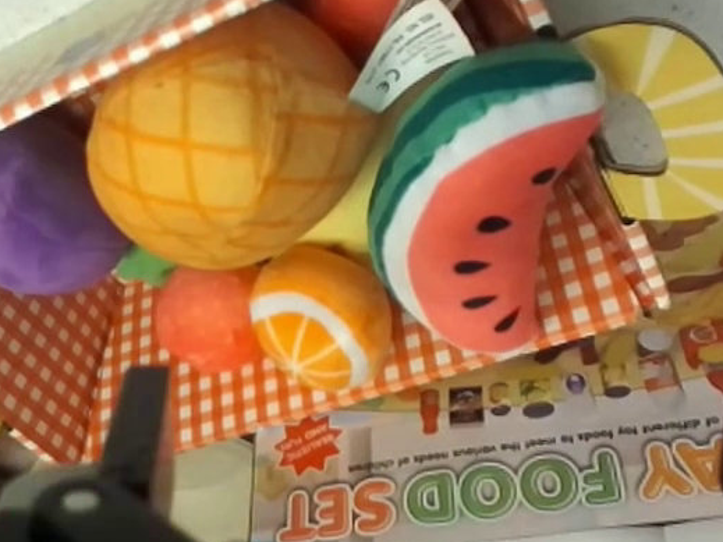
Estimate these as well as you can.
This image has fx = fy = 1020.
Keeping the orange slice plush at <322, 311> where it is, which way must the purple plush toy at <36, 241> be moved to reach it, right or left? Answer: right
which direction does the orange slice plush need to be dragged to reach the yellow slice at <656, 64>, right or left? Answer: right
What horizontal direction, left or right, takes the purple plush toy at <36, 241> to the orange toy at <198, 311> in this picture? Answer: right
